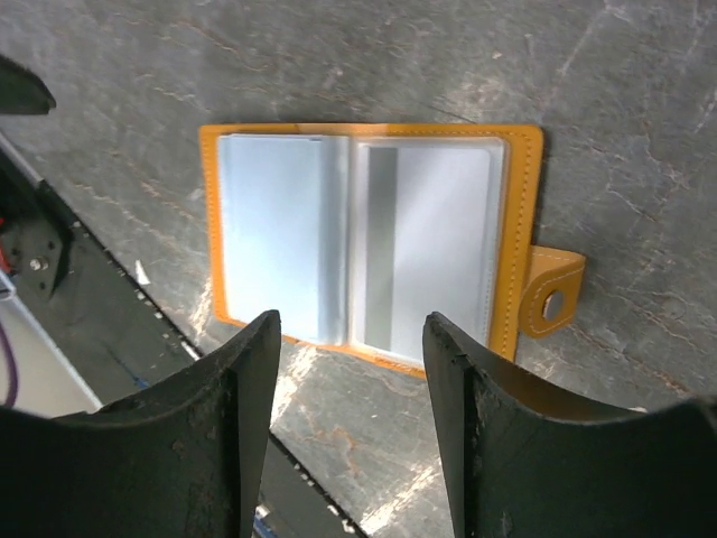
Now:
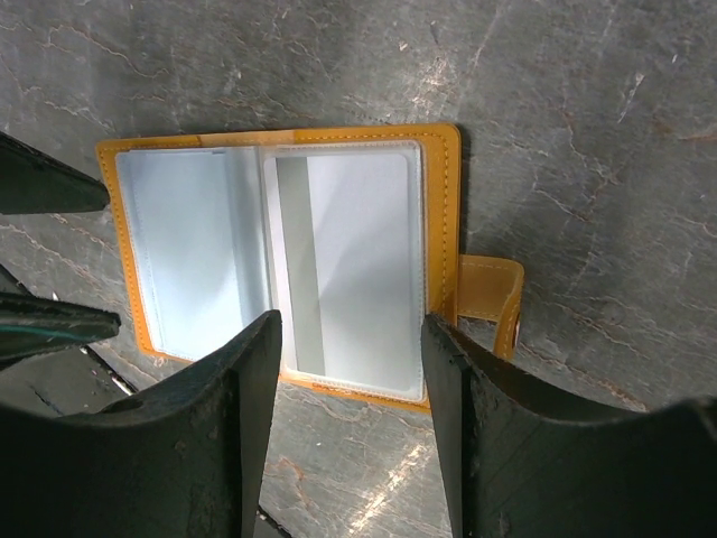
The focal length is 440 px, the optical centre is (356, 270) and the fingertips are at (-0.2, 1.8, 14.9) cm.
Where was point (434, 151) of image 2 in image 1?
[517, 149]
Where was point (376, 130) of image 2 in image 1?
[465, 127]
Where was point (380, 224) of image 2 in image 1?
[459, 212]
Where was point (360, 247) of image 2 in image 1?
[437, 232]
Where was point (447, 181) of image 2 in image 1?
[527, 176]
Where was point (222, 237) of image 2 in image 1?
[307, 216]
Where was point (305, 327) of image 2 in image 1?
[377, 303]
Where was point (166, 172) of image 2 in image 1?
[263, 154]
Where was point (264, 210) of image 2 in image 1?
[352, 193]
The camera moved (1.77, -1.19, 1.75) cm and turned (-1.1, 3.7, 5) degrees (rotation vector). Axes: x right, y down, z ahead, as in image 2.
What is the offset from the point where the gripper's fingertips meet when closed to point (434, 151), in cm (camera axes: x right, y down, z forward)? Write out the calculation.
Same point in image 1: (517, 149)
Lens distortion: small
Corrected for the turn = (517, 149) rotated by (1.1, -3.7, -5) degrees = (475, 130)
Disparity in x = 475 - 434 = 41 px
Pixels from centre = 475 - 356 = 119 px
Depth = (focal length * move right - pixels from centre * move ahead) / disparity = (440 * 1.77 - 119 * 1.75) / 41 = (778.8 - 208.25) / 41 = 570.55 / 41 = 13.9 cm
Right of the camera = (x - centre x) * depth / focal length = (434 - 356) * 13.9 / 440 = 2.5 cm
Down from the camera = (y - centre y) * depth / focal length = (151 - 270) * 13.9 / 440 = -3.8 cm
From the fingertips = (right, down, depth) - fingertips = (2.5, -3.8, 13.9) - (-0.2, 1.8, 14.9) = (2.7, -5.6, -1.0) cm
If I closed now, would that point be between the fingertips? no
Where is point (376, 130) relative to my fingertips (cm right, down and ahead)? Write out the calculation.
Same point in image 1: (465, 127)
Lens distortion: small
Corrected for the turn = (465, 127) rotated by (1.1, -3.7, -5) degrees = (423, 112)
Disparity in x = 423 - 376 = 47 px
Pixels from centre = 423 - 356 = 67 px
Depth = (focal length * move right - pixels from centre * move ahead) / disparity = (440 * 1.77 - 67 * 1.75) / 47 = (778.8 - 117.25) / 47 = 661.55 / 47 = 14.1 cm
Right of the camera = (x - centre x) * depth / focal length = (376 - 356) * 14.1 / 440 = 0.6 cm
Down from the camera = (y - centre y) * depth / focal length = (130 - 270) * 14.1 / 440 = -4.5 cm
From the fingertips = (right, down, depth) - fingertips = (0.6, -4.5, 14.1) - (-0.2, 1.8, 14.9) = (0.8, -6.3, -0.8) cm
If I closed now, would that point be between the fingertips? no
